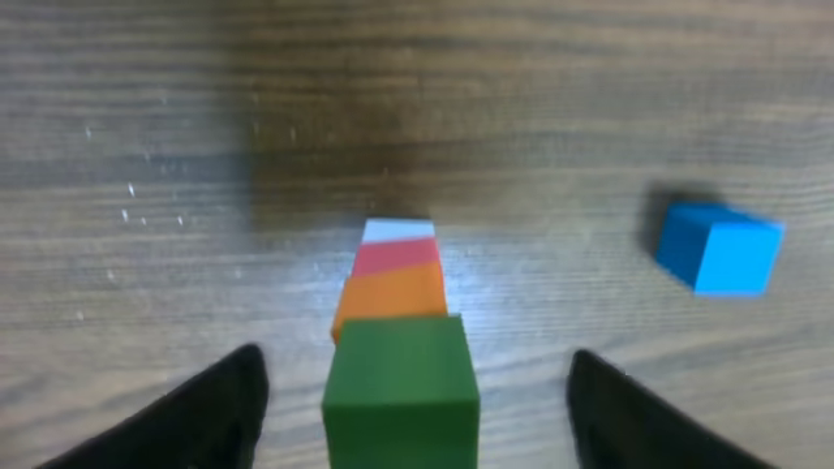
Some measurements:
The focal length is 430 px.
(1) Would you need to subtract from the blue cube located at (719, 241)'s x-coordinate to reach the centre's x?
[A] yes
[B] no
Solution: A
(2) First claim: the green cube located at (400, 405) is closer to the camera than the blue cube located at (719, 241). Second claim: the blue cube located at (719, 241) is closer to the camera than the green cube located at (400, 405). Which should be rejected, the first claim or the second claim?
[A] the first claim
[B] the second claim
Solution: B
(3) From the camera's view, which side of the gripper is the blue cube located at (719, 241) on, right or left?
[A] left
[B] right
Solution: B
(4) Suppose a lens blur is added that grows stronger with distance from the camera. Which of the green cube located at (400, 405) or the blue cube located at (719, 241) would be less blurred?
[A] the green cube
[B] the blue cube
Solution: A
